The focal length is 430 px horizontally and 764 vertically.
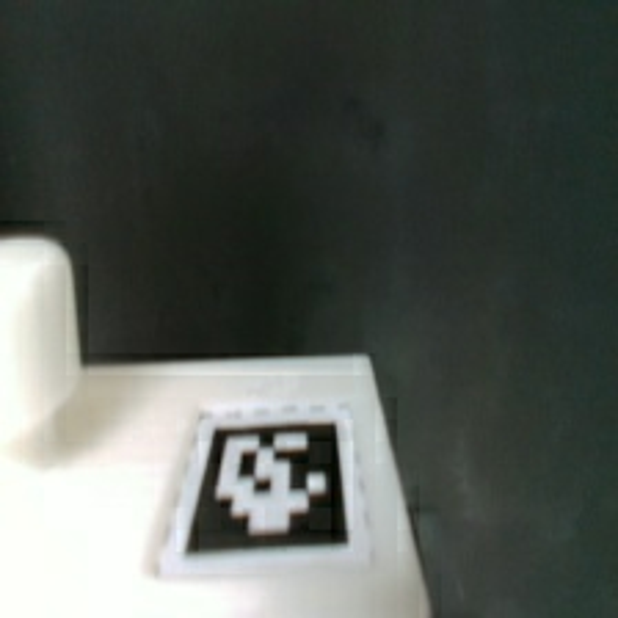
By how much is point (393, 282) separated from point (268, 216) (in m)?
0.040

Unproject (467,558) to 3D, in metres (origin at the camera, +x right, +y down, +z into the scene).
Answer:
(0.056, 0.052, 0.158)

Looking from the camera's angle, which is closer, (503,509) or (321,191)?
(321,191)

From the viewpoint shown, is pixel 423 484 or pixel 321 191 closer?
pixel 321 191

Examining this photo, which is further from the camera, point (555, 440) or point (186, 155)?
point (555, 440)

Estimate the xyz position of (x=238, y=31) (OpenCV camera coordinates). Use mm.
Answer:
(-21, -42, 121)

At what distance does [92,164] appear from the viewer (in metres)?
0.127

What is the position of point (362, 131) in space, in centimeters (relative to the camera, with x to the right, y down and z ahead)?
(1.4, -2.8, 12.7)

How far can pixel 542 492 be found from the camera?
0.154 m

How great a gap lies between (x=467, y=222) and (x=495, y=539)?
0.224ft

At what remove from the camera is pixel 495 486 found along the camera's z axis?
6.01 inches

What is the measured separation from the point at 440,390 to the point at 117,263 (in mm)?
105

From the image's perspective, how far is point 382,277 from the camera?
0.447ft

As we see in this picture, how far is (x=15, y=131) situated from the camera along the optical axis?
125 millimetres

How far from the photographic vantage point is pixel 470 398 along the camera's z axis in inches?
5.73

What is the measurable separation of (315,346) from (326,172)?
3.2 centimetres

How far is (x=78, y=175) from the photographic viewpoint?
0.419ft

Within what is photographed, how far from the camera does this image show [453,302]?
0.139 metres

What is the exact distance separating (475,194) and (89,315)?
0.121 m

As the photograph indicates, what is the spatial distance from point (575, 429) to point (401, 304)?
0.218 feet

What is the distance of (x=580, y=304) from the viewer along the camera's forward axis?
0.460ft
